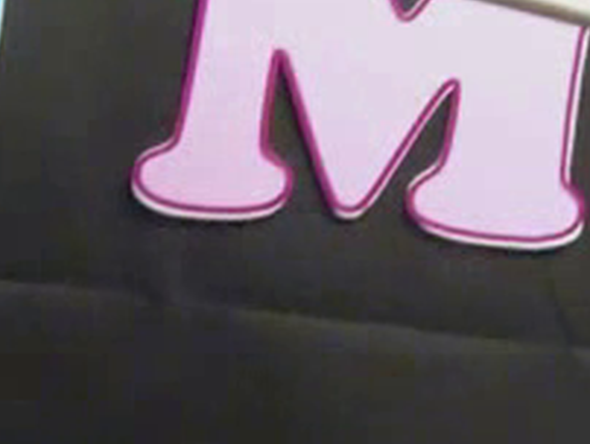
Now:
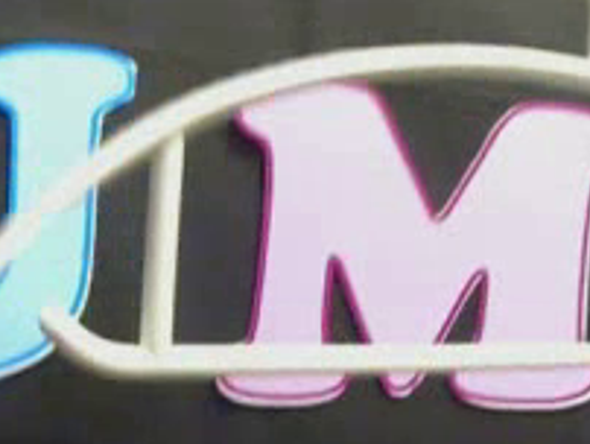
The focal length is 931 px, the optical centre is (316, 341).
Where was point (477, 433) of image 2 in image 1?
[436, 275]
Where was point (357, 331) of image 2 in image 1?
[301, 137]
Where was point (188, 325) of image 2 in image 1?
[103, 117]
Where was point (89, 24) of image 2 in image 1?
out of view
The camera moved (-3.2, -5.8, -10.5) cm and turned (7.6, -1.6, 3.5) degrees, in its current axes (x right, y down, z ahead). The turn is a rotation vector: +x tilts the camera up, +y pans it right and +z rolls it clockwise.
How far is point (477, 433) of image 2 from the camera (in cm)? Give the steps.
Match in image 1: (436, 275)
Lens distortion: too large to triangulate
Estimated depth ~ 73.5 cm
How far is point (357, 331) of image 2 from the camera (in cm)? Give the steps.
Match in image 1: (301, 137)
Lens distortion: too large to triangulate
Estimated depth ~ 71.6 cm
